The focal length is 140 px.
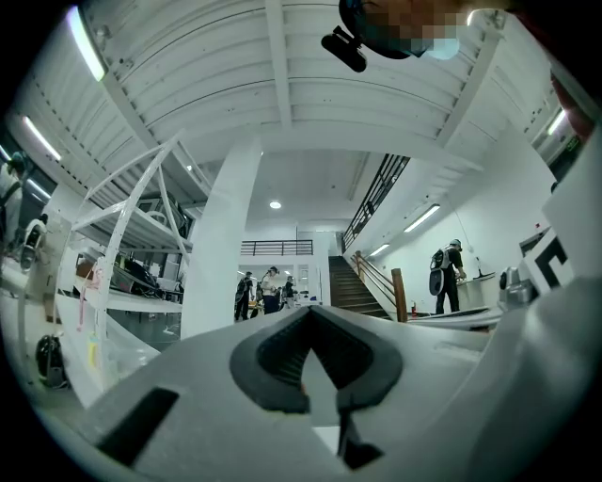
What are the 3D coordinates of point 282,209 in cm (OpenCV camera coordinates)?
(-106.1, -150.7, 704.8)

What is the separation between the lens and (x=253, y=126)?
1.321 metres

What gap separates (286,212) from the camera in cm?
722.1

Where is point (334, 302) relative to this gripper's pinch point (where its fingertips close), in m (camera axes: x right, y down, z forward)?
(0.527, 1.054, 2.216)

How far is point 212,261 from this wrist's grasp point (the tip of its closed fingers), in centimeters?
82.5

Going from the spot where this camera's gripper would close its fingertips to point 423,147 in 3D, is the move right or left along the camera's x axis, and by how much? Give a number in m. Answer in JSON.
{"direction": "right", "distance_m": 1.522}

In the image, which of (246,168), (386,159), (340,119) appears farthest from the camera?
(386,159)

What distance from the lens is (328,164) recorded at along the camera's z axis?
16.058 feet

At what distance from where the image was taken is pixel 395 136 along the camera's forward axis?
130.0 centimetres

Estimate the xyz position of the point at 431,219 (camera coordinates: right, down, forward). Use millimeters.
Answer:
(3158, -481, 2809)

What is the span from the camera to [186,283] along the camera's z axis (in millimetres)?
649

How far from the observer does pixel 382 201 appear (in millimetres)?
2977

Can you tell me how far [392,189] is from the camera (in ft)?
8.297

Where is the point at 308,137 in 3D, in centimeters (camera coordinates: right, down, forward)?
(4.6, -106.7, 131.1)

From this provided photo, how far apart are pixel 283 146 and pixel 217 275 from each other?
1377 millimetres

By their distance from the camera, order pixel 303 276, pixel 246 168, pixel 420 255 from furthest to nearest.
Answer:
1. pixel 303 276
2. pixel 420 255
3. pixel 246 168

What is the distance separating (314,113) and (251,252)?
5.942 meters

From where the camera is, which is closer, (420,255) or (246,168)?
(246,168)

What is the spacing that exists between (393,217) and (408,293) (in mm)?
2422

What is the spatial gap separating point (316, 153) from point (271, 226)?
4.031 meters

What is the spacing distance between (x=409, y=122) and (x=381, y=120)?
379mm

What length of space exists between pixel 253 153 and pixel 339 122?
3.288 feet

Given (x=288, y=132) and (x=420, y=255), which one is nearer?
(x=288, y=132)

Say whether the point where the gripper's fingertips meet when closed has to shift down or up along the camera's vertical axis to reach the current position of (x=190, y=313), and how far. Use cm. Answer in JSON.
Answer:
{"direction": "down", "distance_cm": 34.6}

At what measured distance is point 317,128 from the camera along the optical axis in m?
1.302

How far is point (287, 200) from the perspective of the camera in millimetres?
6552

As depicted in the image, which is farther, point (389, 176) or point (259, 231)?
point (259, 231)
